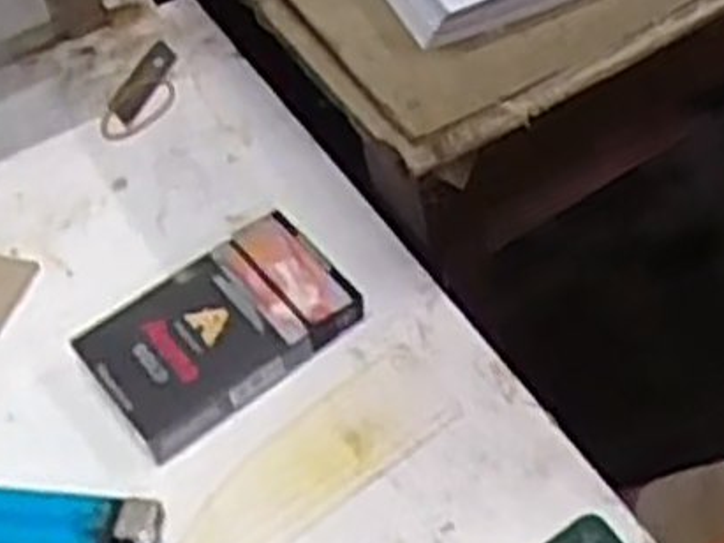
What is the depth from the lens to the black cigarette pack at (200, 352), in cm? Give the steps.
Edges: (115, 406), (325, 256)
True size across the line of sight ≈ 10.4 cm
Size in the image = √((325 − 115)² + (406 − 256)²) = 258 px
Focal length ≈ 1240 px
Distance from the camera = focal length × true size / size in the image = 1240 × 10.4 / 258 = 50.0 cm
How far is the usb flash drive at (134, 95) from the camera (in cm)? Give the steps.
Edges: (174, 52), (109, 139)
True size across the line of sight ≈ 5.3 cm
Size in the image = √((174 − 109)² + (139 − 52)²) = 109 px
Distance from the camera = focal length × true size / size in the image = 1240 × 5.3 / 109 = 60.3 cm
